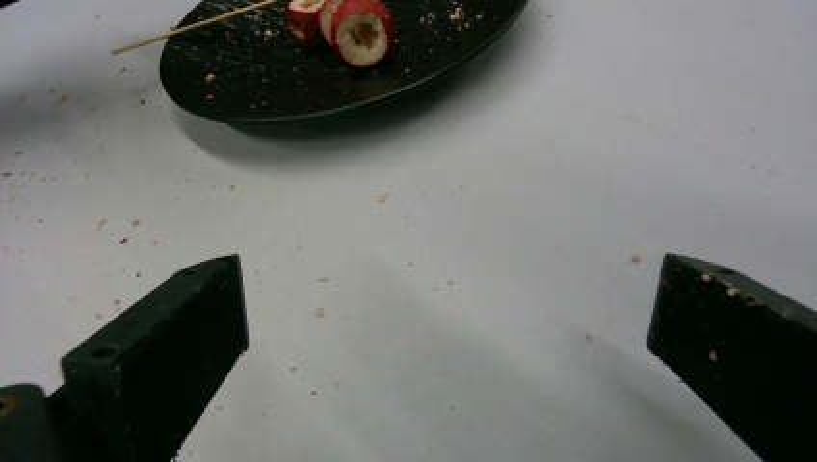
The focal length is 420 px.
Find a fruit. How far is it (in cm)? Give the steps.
Location: (361, 41)
Edges: (332, 33), (394, 33)
Apparent size = 394 − 332 = 62 px
True size ≈ 2.9 cm
Distance = focal length × true size ÷ apparent size = 420 × 2.9 ÷ 62 = 19.6 cm
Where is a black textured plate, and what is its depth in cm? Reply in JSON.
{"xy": [241, 77], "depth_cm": 21.7}
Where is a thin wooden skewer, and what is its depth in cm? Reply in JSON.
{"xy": [199, 24], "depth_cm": 24.8}
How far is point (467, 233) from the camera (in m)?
0.15
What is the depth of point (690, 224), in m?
0.13
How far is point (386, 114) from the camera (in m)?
0.20
